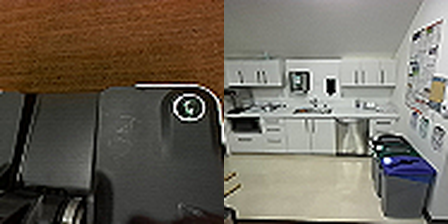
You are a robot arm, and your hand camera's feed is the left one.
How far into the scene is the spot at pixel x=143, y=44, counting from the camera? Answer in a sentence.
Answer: The spot at pixel x=143, y=44 is at a depth of 76.5 centimetres.
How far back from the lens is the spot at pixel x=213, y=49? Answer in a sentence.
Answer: The camera is separated from the spot at pixel x=213, y=49 by 73.1 centimetres.
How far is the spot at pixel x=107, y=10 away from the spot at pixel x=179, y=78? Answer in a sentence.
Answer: The real-world distance between the spot at pixel x=107, y=10 and the spot at pixel x=179, y=78 is approximately 35.9 centimetres.
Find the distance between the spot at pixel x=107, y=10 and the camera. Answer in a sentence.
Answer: Looking through the camera, the spot at pixel x=107, y=10 is about 81.1 centimetres away.
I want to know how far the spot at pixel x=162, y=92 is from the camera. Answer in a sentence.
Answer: The z-distance from the camera to the spot at pixel x=162, y=92 is 46.5 centimetres.
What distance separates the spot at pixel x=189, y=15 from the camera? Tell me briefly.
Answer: The depth of the spot at pixel x=189, y=15 is 77.0 centimetres.
